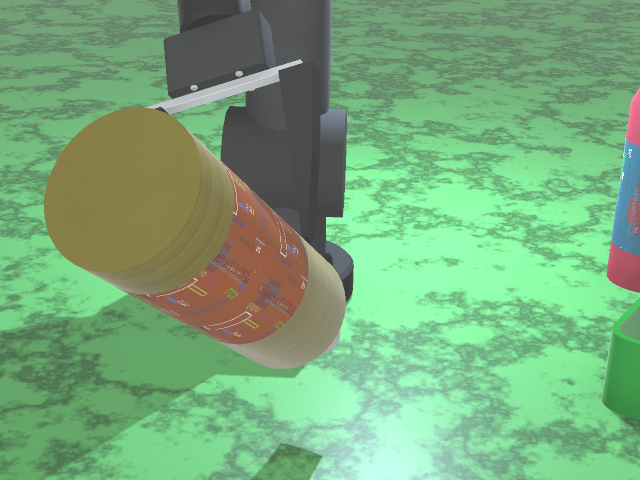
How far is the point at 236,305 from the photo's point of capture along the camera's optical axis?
54.3cm

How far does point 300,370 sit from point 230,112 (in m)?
0.247

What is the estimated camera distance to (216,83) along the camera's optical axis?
2.183 ft

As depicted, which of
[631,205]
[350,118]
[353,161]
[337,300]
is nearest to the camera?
[337,300]

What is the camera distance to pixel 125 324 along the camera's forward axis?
0.900 meters

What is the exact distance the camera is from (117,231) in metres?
0.471

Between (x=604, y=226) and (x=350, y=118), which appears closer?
(x=604, y=226)

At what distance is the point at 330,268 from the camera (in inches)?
26.09

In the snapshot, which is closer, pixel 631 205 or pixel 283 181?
pixel 283 181

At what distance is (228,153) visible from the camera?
2.855 feet

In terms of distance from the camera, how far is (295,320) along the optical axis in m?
0.604

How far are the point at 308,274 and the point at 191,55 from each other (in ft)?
0.603

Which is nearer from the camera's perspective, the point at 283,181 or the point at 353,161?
the point at 283,181

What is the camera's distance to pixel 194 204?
0.461m

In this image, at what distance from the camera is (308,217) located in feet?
1.996

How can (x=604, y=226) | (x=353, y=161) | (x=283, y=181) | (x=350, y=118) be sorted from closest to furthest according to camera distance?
(x=283, y=181) → (x=604, y=226) → (x=353, y=161) → (x=350, y=118)

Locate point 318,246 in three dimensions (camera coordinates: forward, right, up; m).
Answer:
(0.928, -0.001, -0.006)

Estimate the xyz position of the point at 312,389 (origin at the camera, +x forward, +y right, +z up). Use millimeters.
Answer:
(800, -6, -124)

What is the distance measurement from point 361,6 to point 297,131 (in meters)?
2.013

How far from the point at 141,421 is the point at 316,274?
0.227 metres

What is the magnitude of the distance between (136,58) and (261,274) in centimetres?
149.2

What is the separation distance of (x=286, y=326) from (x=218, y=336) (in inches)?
1.72

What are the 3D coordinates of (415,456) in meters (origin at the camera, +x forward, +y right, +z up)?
(0.716, 0.071, -0.161)
